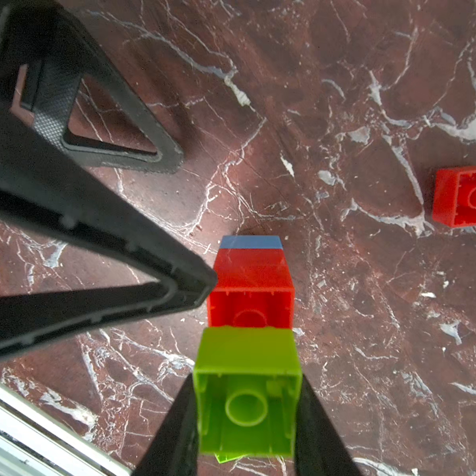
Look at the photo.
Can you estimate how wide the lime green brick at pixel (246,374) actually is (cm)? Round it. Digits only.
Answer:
3
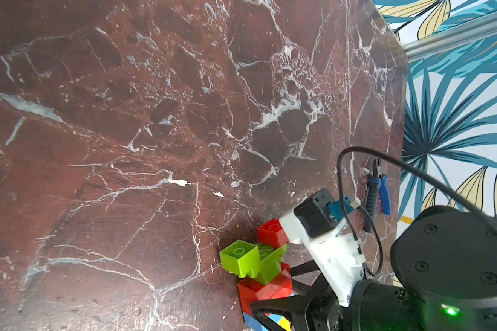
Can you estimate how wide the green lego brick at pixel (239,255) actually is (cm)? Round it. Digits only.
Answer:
4
